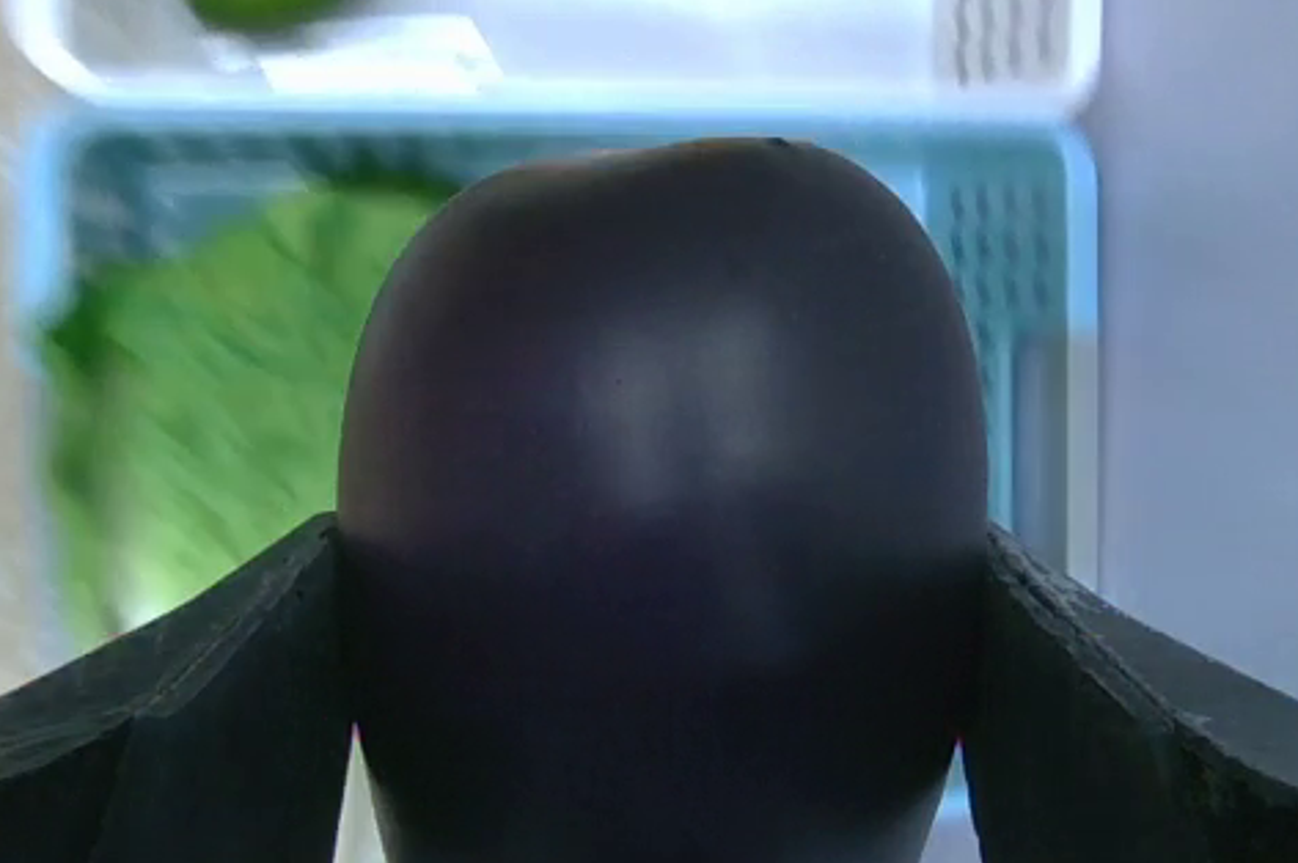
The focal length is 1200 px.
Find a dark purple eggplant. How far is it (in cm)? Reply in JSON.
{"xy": [669, 449], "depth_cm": 9.7}
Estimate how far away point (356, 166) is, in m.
0.313
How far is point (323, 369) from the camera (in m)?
0.280
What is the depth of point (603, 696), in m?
0.100
